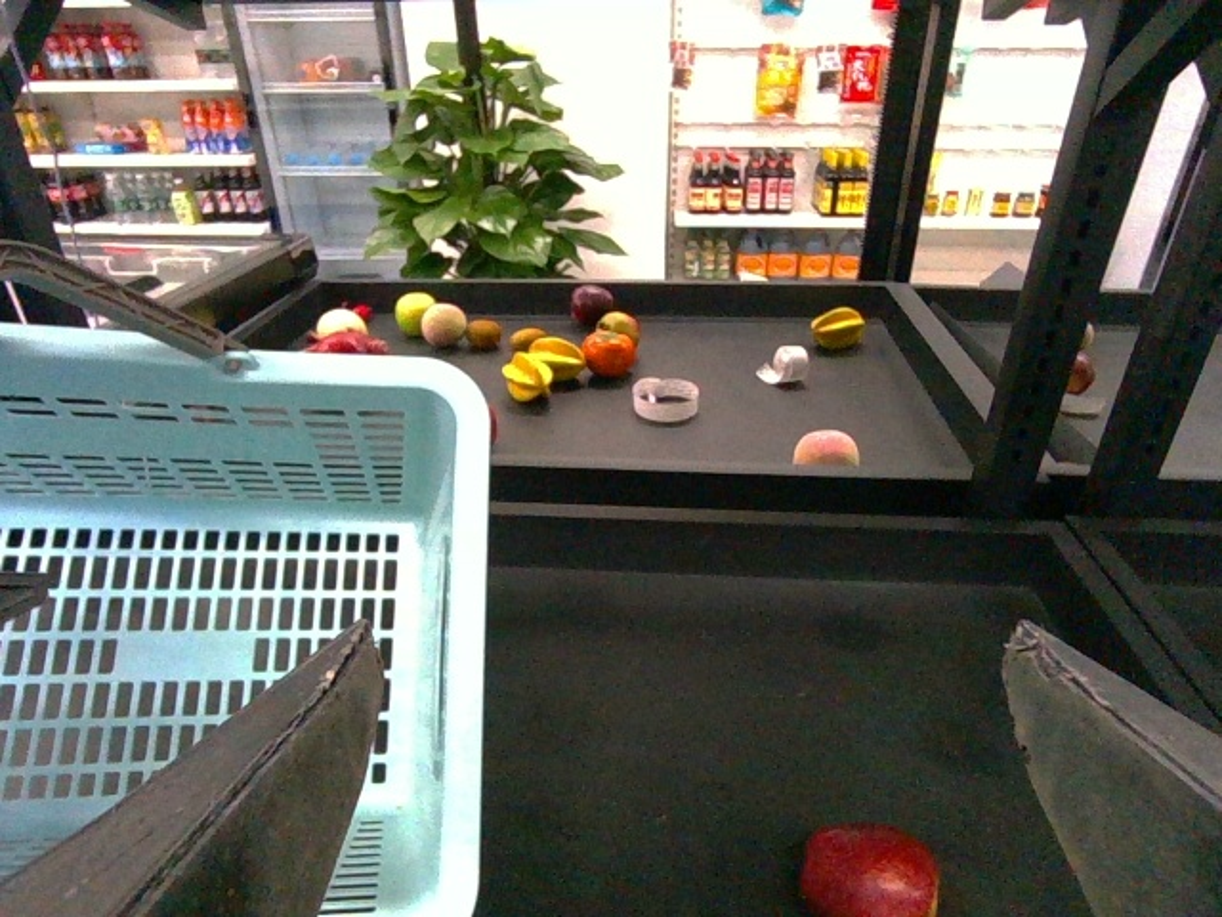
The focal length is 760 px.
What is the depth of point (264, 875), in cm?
7.4
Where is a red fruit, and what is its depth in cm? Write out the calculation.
Location: (869, 874)
Edges: (800, 870), (938, 870)
Apparent size = 938 - 800 = 138 px
Physical size ≈ 8.6 cm
Depth = focal length * physical size / apparent size = 760 * 8.6 / 138 = 47.4 cm
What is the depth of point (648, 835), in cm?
55.8
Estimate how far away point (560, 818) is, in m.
0.572
